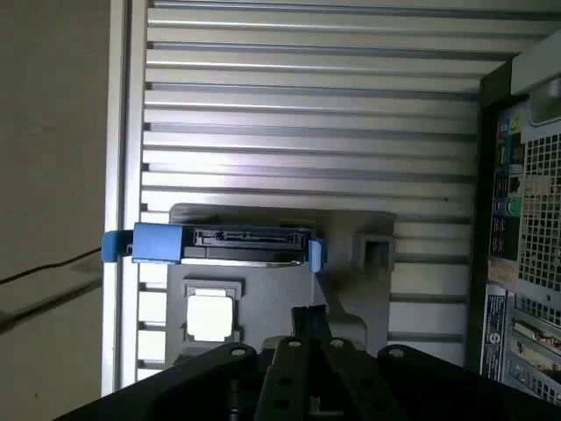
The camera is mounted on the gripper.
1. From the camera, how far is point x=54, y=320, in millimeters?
1174 mm.
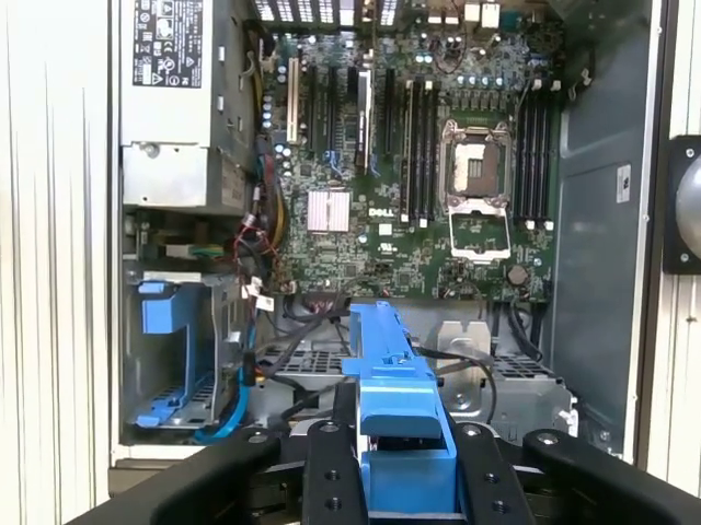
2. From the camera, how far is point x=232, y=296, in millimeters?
390 mm.
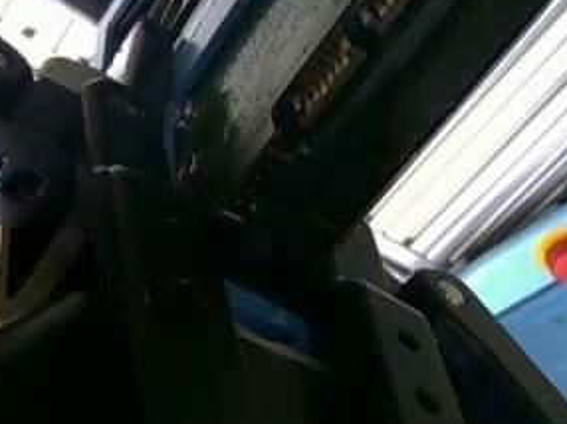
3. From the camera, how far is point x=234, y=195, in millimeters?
110 mm.
